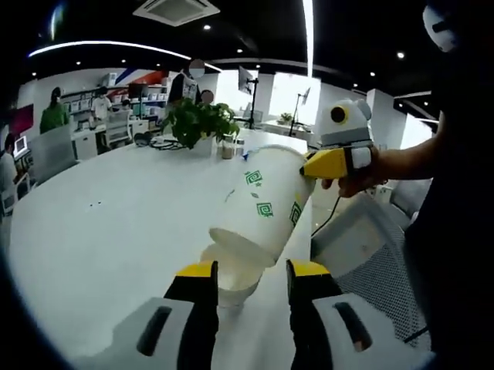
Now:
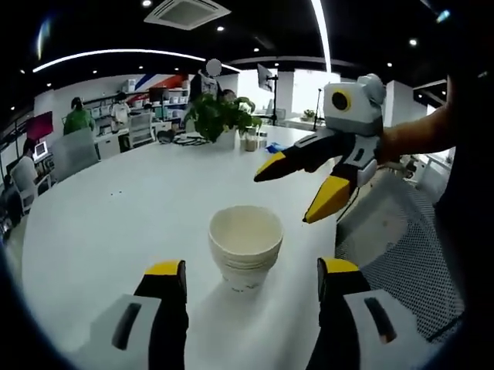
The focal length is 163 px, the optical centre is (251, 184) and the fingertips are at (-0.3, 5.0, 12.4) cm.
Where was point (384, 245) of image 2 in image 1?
[354, 264]
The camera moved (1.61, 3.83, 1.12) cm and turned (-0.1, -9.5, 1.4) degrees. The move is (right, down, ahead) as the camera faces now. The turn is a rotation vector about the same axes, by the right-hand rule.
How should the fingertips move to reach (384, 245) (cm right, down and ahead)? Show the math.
Match in image 1: (354, 264)
Lens distortion: too large to triangulate
Depth ≈ 20.4 cm
Right of the camera ≈ 23.8 cm
Down from the camera ≈ 11.0 cm
From the fingertips = (right, down, depth) - fingertips = (23.8, 11.0, 20.4) - (-0.3, 5.0, 12.4) = (24.1, 6.0, 8.0) cm
Between the fingers? no
